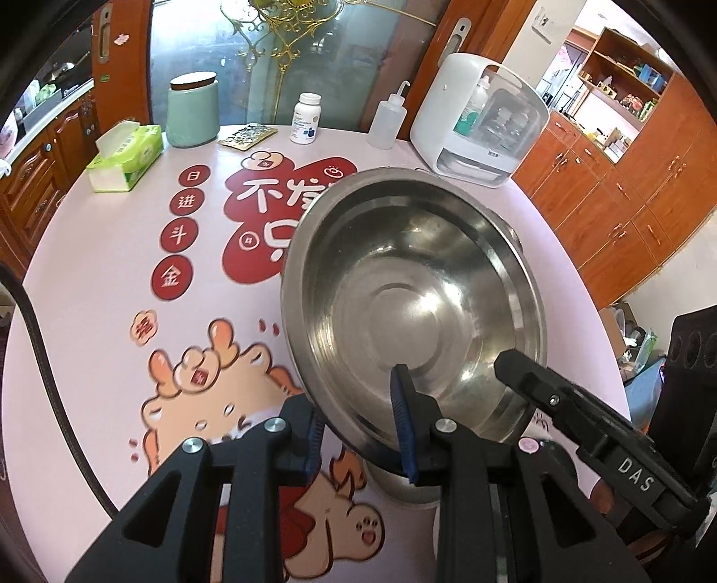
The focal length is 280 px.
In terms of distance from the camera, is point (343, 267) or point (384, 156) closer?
point (343, 267)

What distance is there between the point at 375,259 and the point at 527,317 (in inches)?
3.98

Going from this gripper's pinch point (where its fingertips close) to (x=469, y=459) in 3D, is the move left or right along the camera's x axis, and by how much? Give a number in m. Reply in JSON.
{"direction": "right", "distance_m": 0.031}

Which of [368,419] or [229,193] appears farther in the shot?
[229,193]

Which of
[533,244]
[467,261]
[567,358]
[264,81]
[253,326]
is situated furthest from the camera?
[533,244]

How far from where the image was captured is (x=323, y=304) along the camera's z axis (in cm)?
13.8

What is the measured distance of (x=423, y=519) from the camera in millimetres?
212

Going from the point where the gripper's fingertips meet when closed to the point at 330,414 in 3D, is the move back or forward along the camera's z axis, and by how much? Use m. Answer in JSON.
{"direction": "back", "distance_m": 0.045}

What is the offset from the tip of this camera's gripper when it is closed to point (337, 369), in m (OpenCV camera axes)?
(-0.009, -0.003, 0.001)

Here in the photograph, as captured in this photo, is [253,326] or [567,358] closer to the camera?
[253,326]

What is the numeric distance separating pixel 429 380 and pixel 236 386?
18.0 cm

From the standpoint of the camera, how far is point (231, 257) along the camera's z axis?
0.996ft

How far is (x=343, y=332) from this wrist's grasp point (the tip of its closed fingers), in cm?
2.5

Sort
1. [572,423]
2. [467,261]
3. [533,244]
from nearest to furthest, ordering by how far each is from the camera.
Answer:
[572,423] → [467,261] → [533,244]

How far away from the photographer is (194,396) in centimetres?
21.8

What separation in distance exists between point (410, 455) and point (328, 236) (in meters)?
0.097

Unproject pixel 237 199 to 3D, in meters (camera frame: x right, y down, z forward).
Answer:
(-0.173, -0.151, 0.352)

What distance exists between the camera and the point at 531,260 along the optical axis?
19.34 inches

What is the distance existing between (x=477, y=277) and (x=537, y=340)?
5.7cm

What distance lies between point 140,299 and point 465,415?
33.1 cm

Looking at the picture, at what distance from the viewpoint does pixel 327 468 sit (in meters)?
0.221

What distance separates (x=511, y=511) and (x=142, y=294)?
0.354 m

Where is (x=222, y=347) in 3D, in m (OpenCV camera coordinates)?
(-0.134, 0.043, 0.250)

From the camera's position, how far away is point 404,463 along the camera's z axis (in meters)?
0.074

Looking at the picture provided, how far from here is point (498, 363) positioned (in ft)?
0.429

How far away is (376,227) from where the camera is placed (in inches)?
5.89

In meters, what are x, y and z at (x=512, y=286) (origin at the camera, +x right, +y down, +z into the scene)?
(0.099, -0.011, 0.155)
